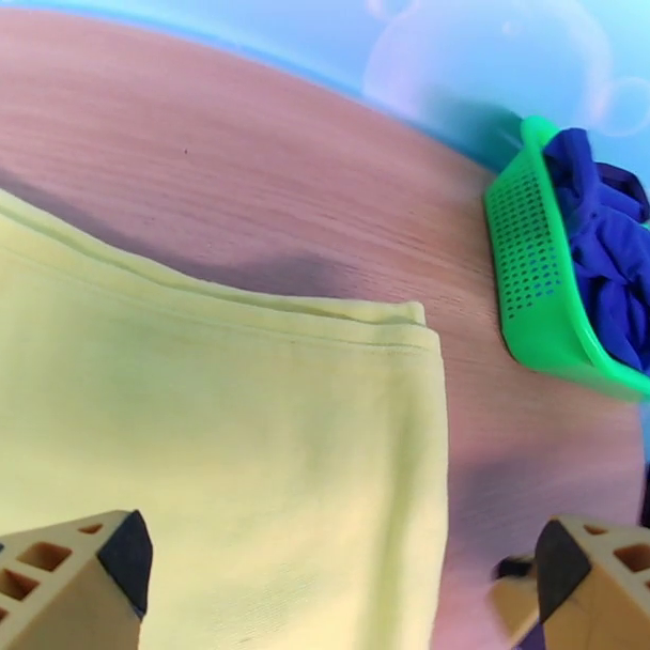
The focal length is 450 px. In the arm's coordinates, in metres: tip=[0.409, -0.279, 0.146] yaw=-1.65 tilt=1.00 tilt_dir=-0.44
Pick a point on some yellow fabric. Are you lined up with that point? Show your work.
Yellow fabric: at (272, 430)
Going straight down, the gripper lands at: (217, 527)
Offset right in the picture ≈ 0.028 m
Offset up in the picture ≈ 0.054 m
Picture right, in the arm's axes = (cos(yaw), sin(yaw)) = (cos(-1.65), sin(-1.65)) = (-0.079, -0.997)
Picture up, in the arm's axes = (-sin(yaw), cos(yaw)) = (0.997, -0.079)
Move = offset right · picture right + offset up · picture up = 0.028 · (-0.079, -0.997) + 0.054 · (0.997, -0.079) = (0.052, -0.032) m
Target = tip + move = (0.409, -0.279) + (0.052, -0.032) = (0.461, -0.311) m
Distance to move = √(0.052² + (-0.032)²) = 0.061 m
Lined up (within 0.02 m)? 0.061 ≥ 0.02, so no
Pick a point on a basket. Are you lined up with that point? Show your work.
Basket: at (547, 330)
Going straight down, the gripper lands at: (217, 527)
Offset right in the picture ≈ 0.226 m
Offset up in the picture ≈ 0.139 m
Picture right, in the arm's axes = (cos(yaw), sin(yaw)) = (cos(-1.65), sin(-1.65)) = (-0.079, -0.997)
Picture up, in the arm's axes = (-sin(yaw), cos(yaw)) = (0.997, -0.079)
Move = offset right · picture right + offset up · picture up = 0.226 · (-0.079, -0.997) + 0.139 · (0.997, -0.079) = (0.121, -0.236) m
Target = tip + move = (0.409, -0.279) + (0.121, -0.236) = (0.530, -0.515) m
Distance to move = √(0.121² + (-0.236)²) = 0.265 m
Lined up (within 0.02 m)? 0.265 ≥ 0.02, so no
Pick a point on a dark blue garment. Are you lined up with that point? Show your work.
Dark blue garment: at (631, 278)
Going straight down, the gripper lands at: (217, 527)
Offset right in the picture ≈ 0.335 m
Offset up in the picture ≈ 0.201 m
Picture right, in the arm's axes = (cos(yaw), sin(yaw)) = (cos(-1.65), sin(-1.65)) = (-0.079, -0.997)
Picture up, in the arm's axes = (-sin(yaw), cos(yaw)) = (0.997, -0.079)
Move = offset right · picture right + offset up · picture up = 0.335 · (-0.079, -0.997) + 0.201 · (0.997, -0.079) = (0.174, -0.350) m
Target = tip + move = (0.409, -0.279) + (0.174, -0.350) = (0.583, -0.629) m
Distance to move = √(0.174² + (-0.350)²) = 0.391 m
Lined up (within 0.02 m)? 0.391 ≥ 0.02, so no
